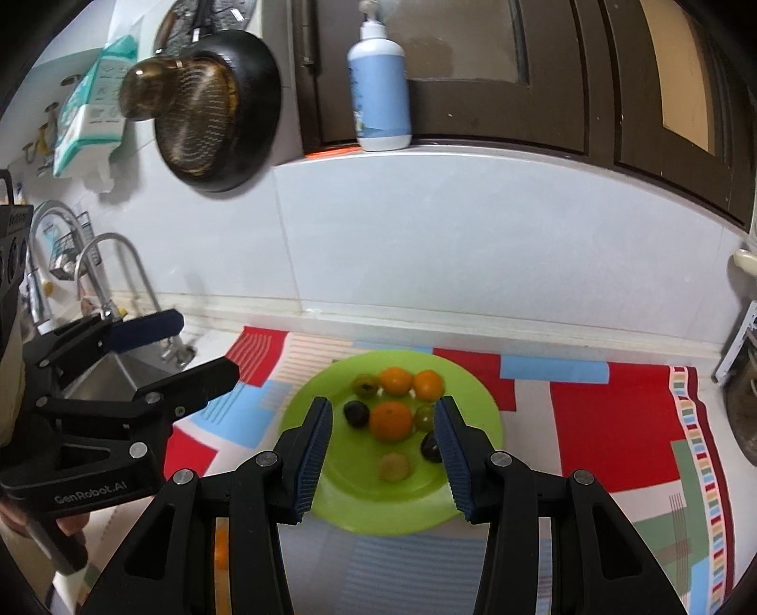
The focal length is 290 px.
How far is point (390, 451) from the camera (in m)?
0.262
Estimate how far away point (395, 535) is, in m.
0.182
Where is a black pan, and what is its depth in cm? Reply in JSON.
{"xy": [223, 118], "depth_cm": 21.7}
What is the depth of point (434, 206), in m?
0.278
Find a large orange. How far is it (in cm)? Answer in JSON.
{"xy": [391, 420], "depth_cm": 25.9}
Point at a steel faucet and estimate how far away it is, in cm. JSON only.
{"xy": [145, 275], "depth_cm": 32.4}
